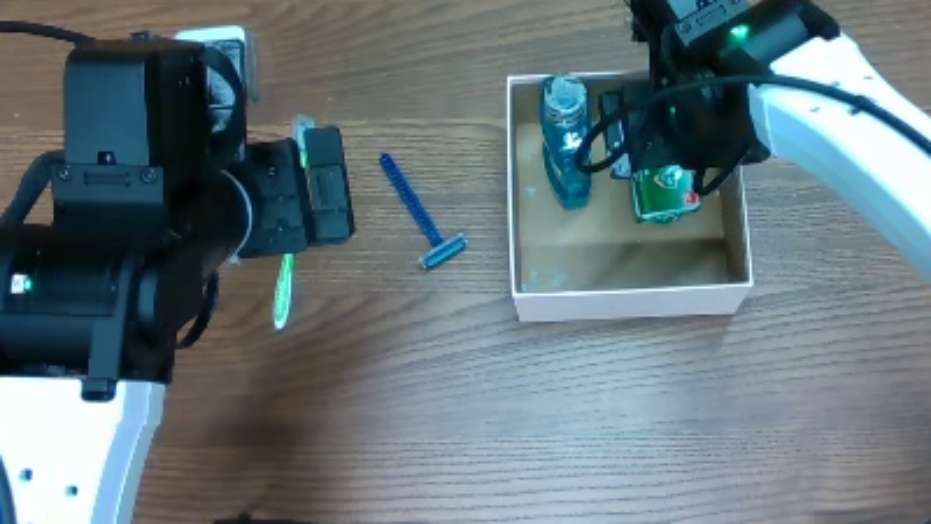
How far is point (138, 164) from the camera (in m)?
0.469
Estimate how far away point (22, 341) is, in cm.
41.3
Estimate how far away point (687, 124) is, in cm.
73.1
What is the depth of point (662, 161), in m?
0.769
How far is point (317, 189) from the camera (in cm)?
61.7
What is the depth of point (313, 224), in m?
0.609
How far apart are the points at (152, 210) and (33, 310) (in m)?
0.071
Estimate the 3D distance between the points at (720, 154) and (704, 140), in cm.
5.2
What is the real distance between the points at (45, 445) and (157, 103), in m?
0.153
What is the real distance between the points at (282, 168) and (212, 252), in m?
0.084
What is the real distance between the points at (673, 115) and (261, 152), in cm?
28.4
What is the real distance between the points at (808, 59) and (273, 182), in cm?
30.5
